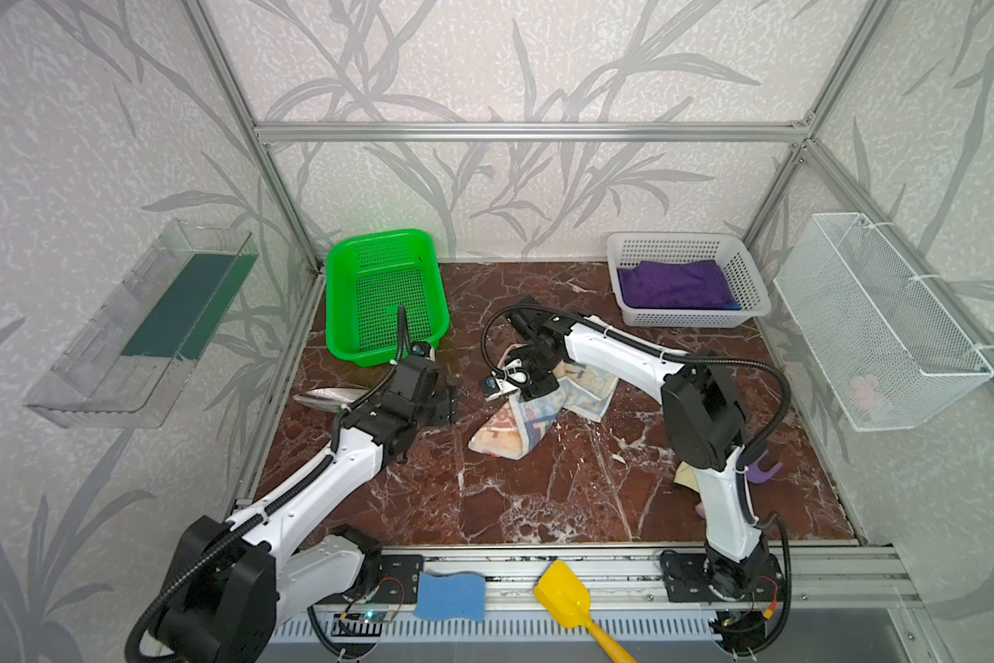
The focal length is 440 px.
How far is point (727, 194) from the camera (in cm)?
112.7
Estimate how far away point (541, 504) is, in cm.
83.5
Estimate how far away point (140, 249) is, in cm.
69.7
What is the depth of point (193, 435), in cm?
81.6
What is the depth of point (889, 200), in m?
0.796
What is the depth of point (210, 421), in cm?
85.6
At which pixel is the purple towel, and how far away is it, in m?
(697, 283), 1.152 m
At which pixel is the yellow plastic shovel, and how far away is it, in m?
(562, 593), 0.729 m
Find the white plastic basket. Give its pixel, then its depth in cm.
(727, 249), 117.1 cm
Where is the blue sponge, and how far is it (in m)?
(441, 594), 0.713 m
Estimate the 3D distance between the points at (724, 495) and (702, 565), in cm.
27.0
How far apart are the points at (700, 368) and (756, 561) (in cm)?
32.3
